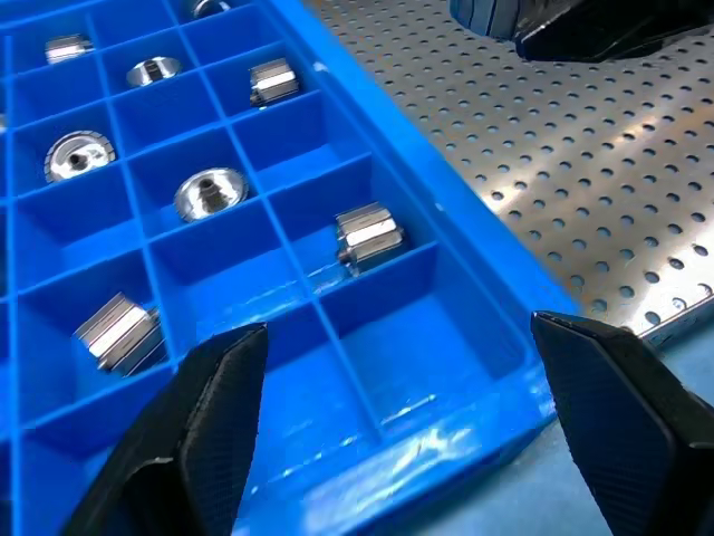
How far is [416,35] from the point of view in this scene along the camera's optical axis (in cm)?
33.1

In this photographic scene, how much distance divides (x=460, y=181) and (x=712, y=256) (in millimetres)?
143

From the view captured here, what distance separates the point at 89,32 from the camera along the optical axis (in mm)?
274

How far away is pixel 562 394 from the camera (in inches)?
3.58

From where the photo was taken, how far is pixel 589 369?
0.261ft

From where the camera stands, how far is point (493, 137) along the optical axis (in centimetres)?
25.9

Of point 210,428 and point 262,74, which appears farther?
point 262,74

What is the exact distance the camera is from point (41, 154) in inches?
9.25

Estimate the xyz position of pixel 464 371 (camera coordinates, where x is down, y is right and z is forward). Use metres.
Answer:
(0.040, 0.044, 0.179)

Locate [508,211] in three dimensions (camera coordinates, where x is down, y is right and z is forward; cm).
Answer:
(-3.2, 7.9, 22.8)

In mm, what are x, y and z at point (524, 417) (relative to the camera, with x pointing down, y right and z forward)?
(39, 45, 118)

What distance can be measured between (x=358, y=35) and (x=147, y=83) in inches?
6.31

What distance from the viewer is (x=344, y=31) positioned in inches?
13.16

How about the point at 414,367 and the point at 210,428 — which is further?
the point at 414,367

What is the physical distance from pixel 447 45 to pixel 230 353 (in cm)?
31.5

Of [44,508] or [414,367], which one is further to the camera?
[414,367]

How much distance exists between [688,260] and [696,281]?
0.47 inches

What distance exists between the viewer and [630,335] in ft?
0.259

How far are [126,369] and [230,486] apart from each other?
0.114 metres

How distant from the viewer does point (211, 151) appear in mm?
224

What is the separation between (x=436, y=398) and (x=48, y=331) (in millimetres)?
162

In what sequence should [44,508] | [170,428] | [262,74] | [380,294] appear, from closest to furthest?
[170,428], [44,508], [380,294], [262,74]

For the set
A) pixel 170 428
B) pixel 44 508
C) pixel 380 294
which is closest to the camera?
pixel 170 428
